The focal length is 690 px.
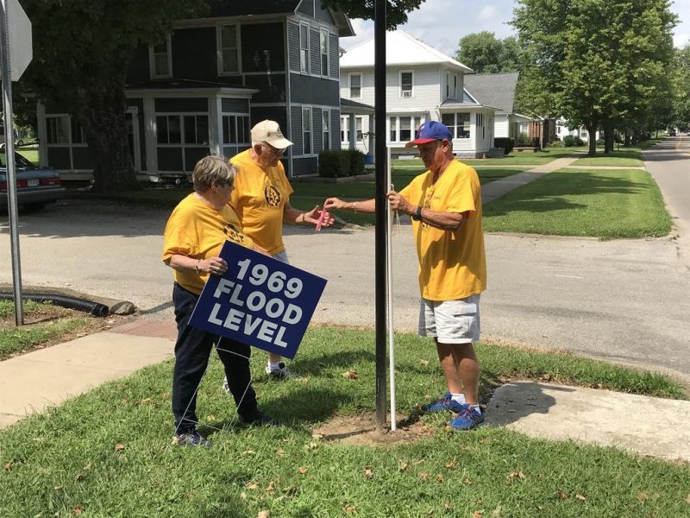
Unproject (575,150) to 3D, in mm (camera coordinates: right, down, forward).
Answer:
(20689, -9706, 62312)

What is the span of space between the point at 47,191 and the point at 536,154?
45.1m

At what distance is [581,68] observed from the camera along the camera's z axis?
150 ft

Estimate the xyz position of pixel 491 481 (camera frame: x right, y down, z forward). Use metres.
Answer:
(0.77, 1.18, 3.68)

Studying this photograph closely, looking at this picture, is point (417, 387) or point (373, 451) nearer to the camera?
point (373, 451)

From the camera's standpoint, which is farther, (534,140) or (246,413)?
(534,140)

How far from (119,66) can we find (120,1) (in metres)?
6.41

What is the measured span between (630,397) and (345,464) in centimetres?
235

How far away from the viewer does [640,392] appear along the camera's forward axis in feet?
17.3

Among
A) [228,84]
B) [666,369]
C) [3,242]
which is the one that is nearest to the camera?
[666,369]

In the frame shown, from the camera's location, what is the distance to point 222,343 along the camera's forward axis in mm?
4195

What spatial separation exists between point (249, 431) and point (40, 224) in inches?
505

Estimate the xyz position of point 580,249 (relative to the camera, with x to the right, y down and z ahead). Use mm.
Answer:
(4082, -157, 12070)

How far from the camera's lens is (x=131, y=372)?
5.59m

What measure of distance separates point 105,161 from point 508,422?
19.0 meters

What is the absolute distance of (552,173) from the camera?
99.8 feet

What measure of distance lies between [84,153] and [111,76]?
814 centimetres

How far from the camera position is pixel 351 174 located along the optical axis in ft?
96.1

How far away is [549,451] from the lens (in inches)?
158

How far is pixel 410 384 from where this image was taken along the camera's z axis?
520cm

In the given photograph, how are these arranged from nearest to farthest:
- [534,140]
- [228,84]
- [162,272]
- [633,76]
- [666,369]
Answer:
[666,369] → [162,272] → [228,84] → [633,76] → [534,140]

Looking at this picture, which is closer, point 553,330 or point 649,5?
point 553,330

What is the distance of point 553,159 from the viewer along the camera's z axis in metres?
45.5
